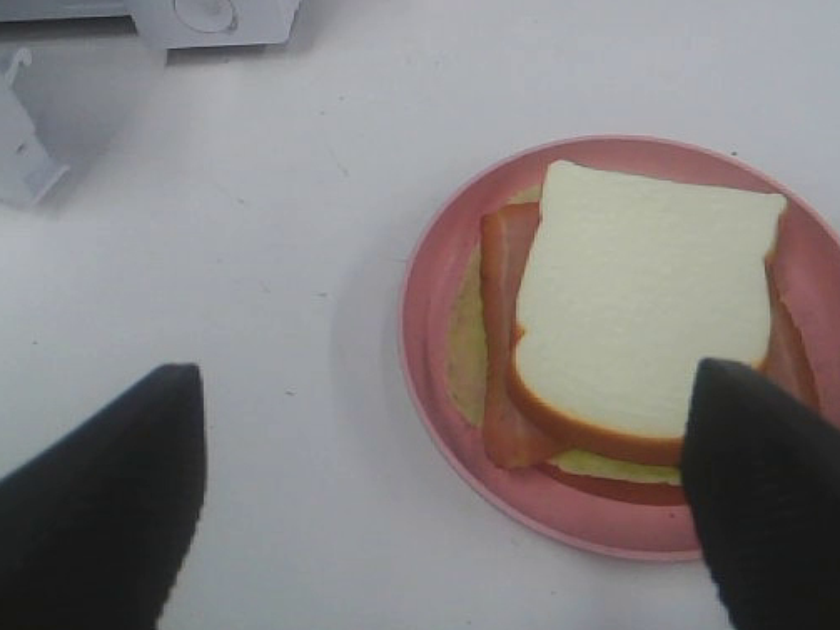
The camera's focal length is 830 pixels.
What's the spacing between the jaw tips and the sandwich at (645,304)?
[A] 0.390 metres [B] 0.240 metres [C] 0.635 metres
=> B
